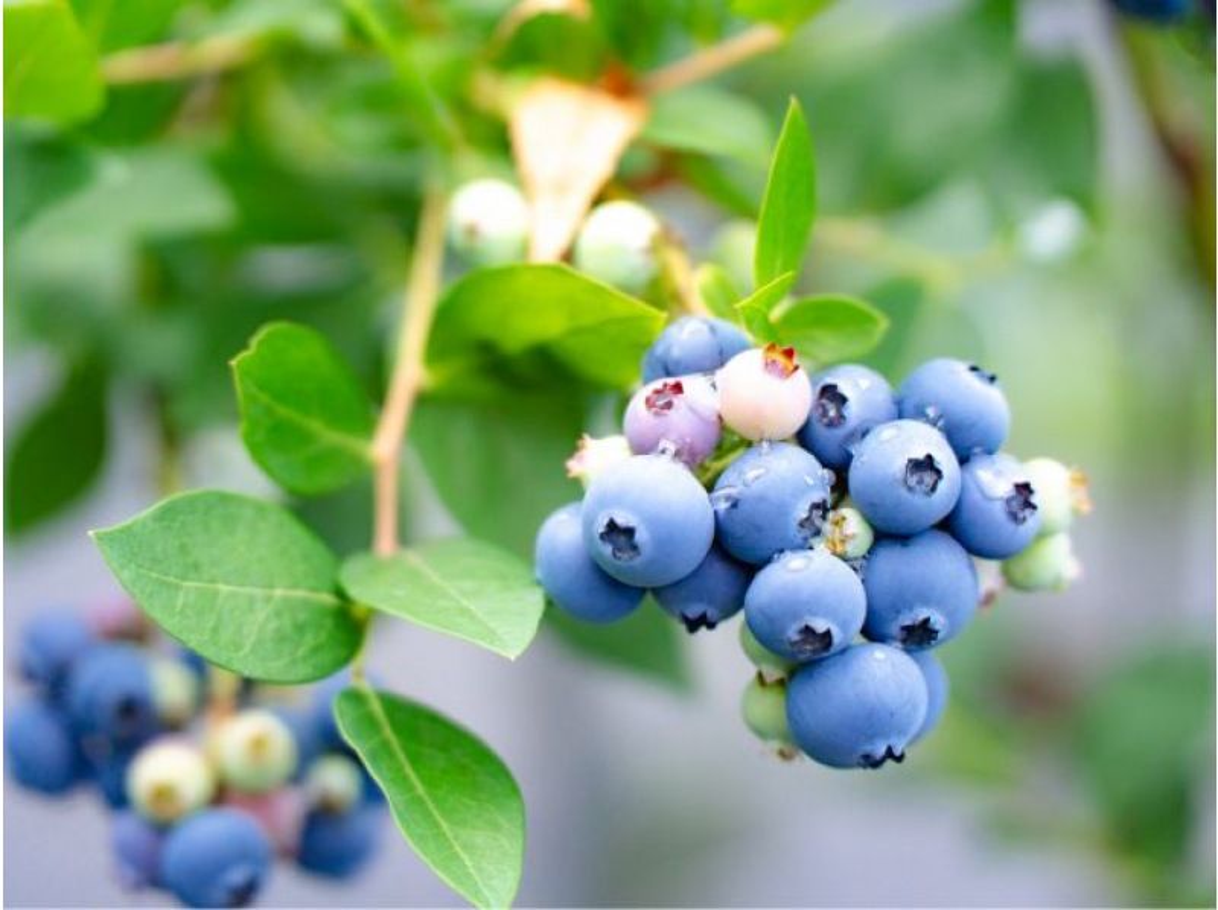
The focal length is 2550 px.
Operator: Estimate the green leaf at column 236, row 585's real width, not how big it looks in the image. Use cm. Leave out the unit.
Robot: 1.9
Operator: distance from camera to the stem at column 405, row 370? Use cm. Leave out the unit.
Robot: 32.9
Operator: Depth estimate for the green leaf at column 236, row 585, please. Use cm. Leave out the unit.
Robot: 29.0
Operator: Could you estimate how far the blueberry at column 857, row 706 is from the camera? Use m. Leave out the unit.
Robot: 0.266
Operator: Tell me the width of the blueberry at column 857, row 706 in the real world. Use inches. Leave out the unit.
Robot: 0.6
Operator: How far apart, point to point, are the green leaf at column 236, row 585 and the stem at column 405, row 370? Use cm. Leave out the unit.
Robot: 4.9
